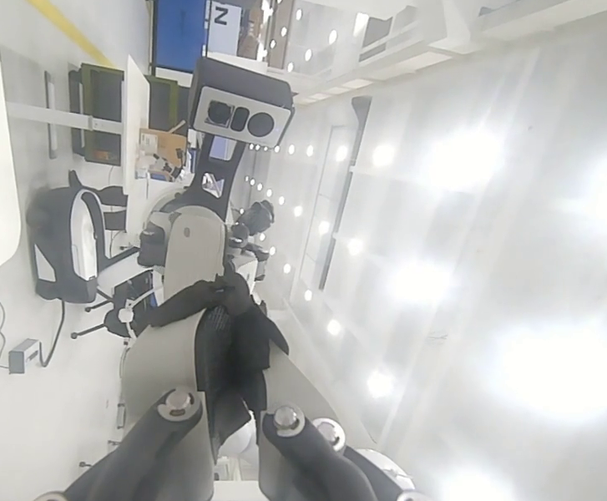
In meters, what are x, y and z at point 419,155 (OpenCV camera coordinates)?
(1.560, -1.238, 6.075)

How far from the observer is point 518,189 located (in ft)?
16.316

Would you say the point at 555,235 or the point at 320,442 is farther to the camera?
the point at 555,235

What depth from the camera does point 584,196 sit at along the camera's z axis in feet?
14.599

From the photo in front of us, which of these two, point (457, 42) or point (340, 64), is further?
point (340, 64)

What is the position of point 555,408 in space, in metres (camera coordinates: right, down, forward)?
(2.537, 1.683, 4.067)

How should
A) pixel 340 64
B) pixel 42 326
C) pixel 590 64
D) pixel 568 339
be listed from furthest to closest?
pixel 340 64
pixel 590 64
pixel 568 339
pixel 42 326

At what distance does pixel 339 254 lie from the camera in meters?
6.870

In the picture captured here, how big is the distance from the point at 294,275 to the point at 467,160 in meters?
3.354

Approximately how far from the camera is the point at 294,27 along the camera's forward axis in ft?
23.450

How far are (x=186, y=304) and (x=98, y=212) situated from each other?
2.433 meters

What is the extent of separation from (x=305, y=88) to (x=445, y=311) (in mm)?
4686

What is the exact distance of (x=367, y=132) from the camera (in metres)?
7.047

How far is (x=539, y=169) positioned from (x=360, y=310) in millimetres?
2776

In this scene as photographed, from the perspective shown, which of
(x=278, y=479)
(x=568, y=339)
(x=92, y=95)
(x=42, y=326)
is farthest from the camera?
(x=568, y=339)

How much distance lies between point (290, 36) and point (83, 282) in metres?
6.413

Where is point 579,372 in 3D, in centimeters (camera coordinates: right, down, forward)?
(266.4, 127.7, 402.6)

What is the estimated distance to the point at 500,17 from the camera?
553.3 cm

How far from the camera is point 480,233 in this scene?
516.3 centimetres

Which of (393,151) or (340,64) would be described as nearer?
(393,151)

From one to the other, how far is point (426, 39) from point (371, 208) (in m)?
2.239

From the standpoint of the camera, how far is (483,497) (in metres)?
4.194

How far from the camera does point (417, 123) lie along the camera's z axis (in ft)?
20.502
